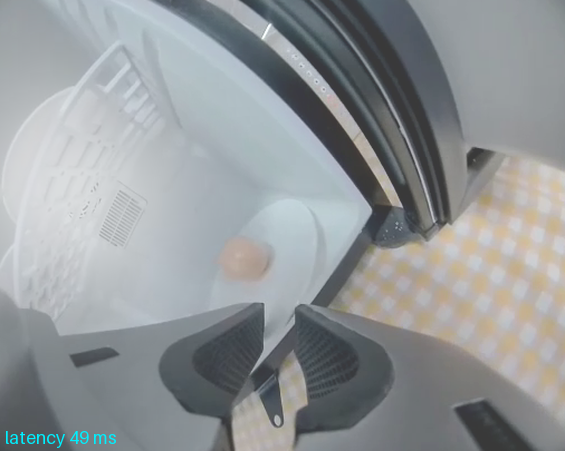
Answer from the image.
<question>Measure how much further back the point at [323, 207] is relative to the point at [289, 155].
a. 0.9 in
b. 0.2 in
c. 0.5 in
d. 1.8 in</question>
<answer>a</answer>
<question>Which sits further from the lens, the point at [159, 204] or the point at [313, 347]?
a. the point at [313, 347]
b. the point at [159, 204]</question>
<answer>b</answer>
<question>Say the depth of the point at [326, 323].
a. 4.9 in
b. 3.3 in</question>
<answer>b</answer>
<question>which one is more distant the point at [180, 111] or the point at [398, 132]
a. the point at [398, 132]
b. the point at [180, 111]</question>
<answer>b</answer>
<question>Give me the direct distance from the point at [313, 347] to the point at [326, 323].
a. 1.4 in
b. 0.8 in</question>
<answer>b</answer>
